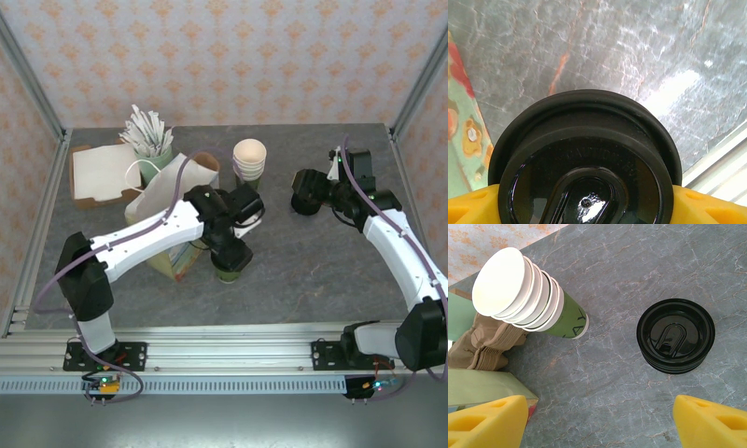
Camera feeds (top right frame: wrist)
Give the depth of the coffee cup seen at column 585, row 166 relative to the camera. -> 8.3 cm
